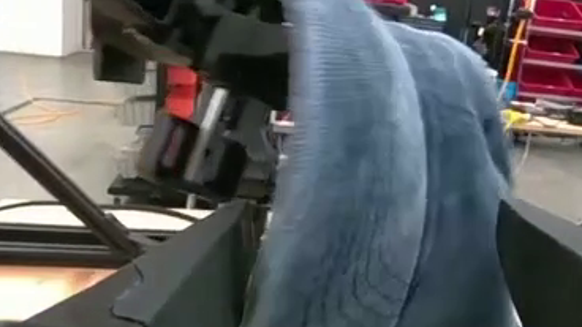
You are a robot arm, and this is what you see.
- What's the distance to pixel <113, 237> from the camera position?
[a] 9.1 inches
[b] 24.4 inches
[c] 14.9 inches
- b
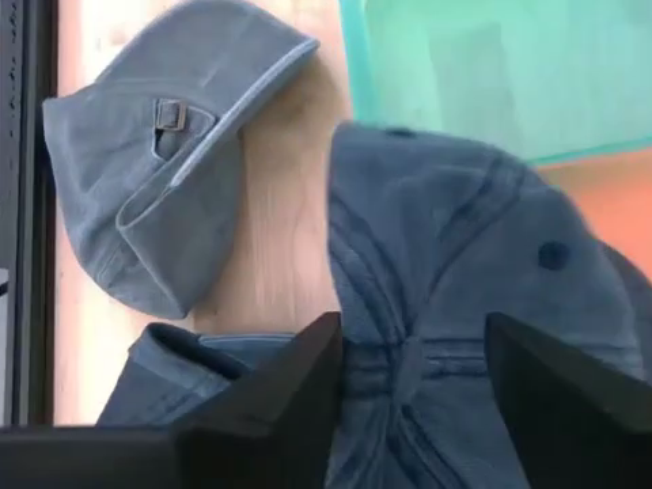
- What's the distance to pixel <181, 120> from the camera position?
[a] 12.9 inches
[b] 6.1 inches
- a
